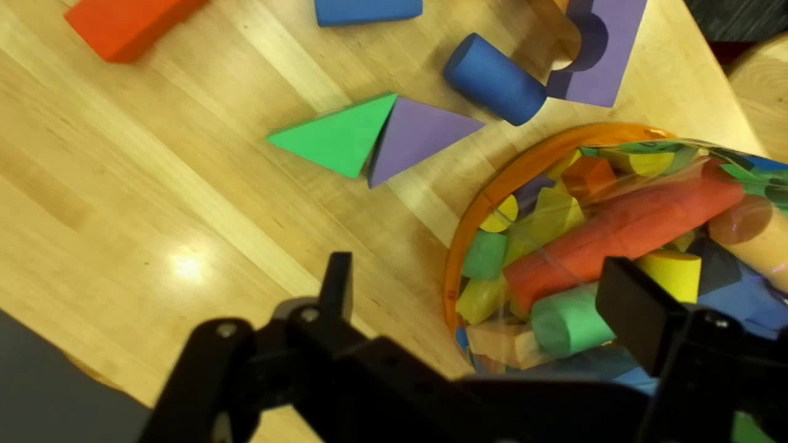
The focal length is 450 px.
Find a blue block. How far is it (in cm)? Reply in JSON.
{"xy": [482, 74], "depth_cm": 33.5}
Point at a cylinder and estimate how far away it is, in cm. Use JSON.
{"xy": [748, 228], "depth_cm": 28.3}
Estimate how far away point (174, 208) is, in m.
0.370
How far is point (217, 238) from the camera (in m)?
0.383
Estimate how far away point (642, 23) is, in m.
0.378
